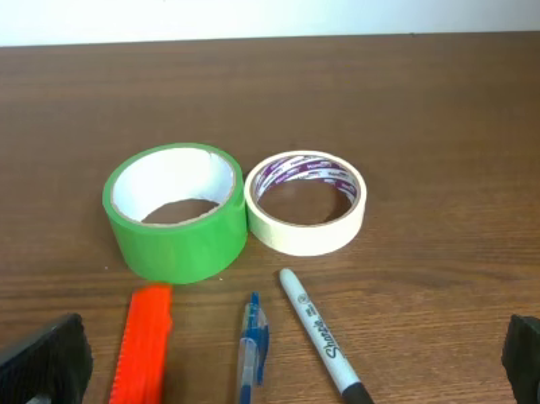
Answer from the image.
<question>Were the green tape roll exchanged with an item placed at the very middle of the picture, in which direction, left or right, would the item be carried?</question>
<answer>Left.</answer>
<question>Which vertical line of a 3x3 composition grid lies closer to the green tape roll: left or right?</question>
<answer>Left.</answer>
